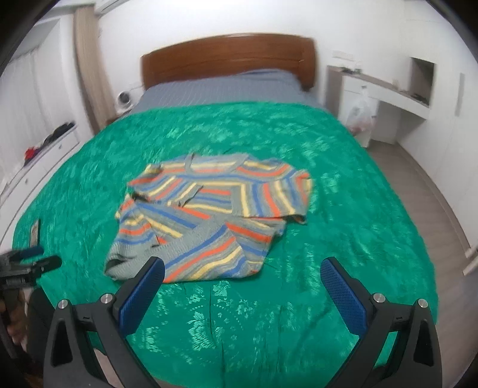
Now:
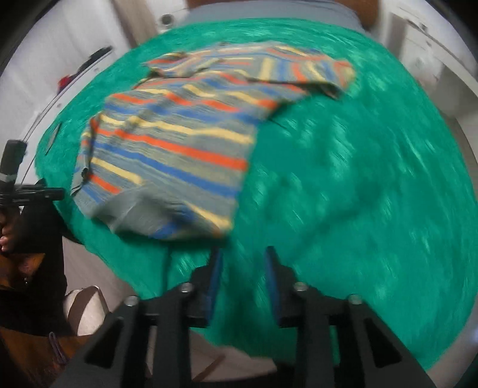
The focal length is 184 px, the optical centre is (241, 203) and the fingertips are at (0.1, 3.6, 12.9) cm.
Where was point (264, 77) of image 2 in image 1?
[246, 214]
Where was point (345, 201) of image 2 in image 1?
[322, 305]
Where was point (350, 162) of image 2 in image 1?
[320, 281]
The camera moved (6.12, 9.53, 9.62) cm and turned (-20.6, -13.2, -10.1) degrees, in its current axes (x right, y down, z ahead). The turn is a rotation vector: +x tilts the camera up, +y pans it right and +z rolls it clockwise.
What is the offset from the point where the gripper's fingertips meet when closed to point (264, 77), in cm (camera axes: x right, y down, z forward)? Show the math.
Match in image 1: (246, 214)
Lens distortion: too large to triangulate
Depth by eye ≈ 22.9 cm
Right of the camera ≈ 3.5 cm
Down from the camera ≈ -19.1 cm
From the fingertips = (right, down, depth) − fingertips = (3.5, -19.1, 22.9) − (0.1, 3.6, 12.9) = (3.4, -22.7, 10.0) cm
Would closing now pinch that exact spot? no
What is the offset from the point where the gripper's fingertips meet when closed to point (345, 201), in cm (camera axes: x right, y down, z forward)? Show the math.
Match in image 1: (322, 305)
Lens distortion: too large to triangulate
Depth by eye ≈ 14.2 cm
Right of the camera ≈ 9.1 cm
Down from the camera ≈ -0.2 cm
From the fingertips = (right, down, depth) − fingertips = (9.1, -0.2, 14.2) − (0.1, 3.6, 12.9) = (9.0, -3.8, 1.3) cm
Would closing now pinch that exact spot? no
